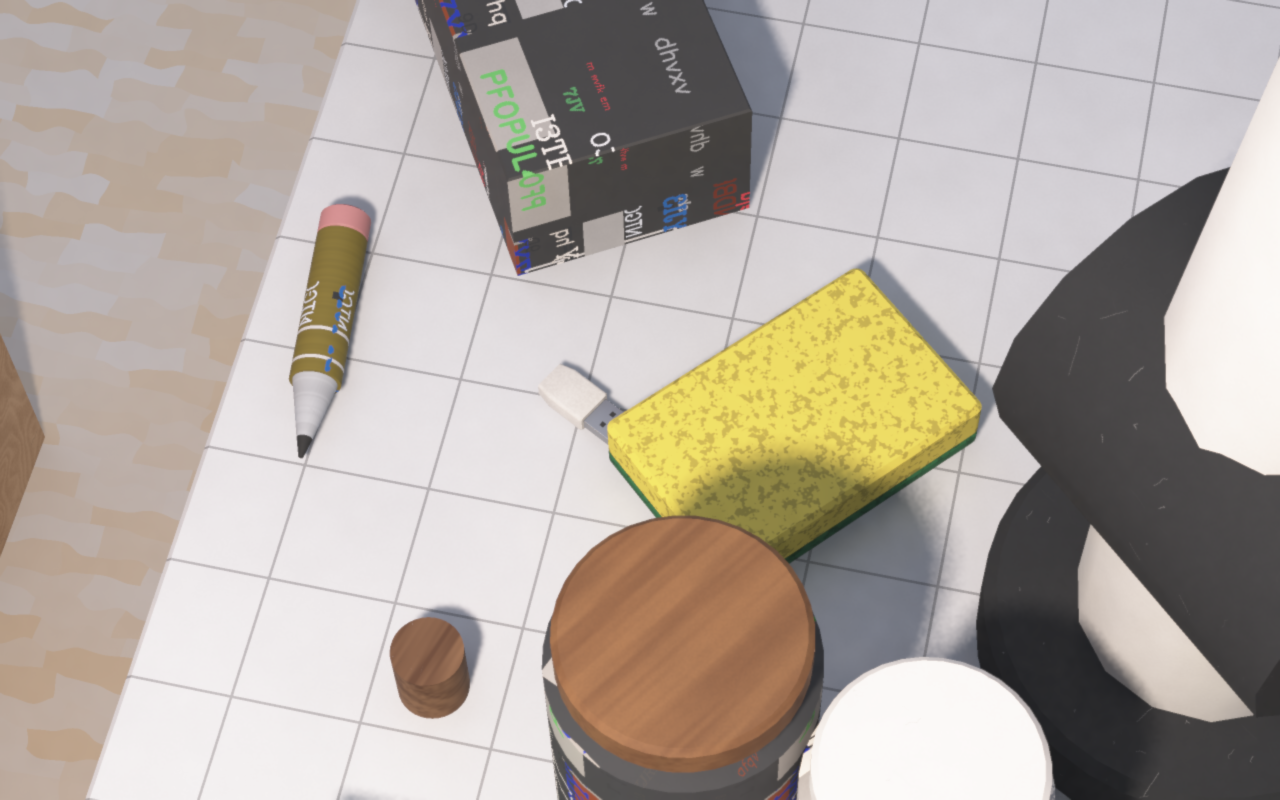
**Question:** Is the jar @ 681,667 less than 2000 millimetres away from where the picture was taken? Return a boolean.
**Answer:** True

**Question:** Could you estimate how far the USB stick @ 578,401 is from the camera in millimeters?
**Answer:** 969 millimetres.

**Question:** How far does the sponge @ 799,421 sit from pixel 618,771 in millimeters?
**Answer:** 207 millimetres.

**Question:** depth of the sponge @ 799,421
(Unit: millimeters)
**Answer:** 945 millimetres.

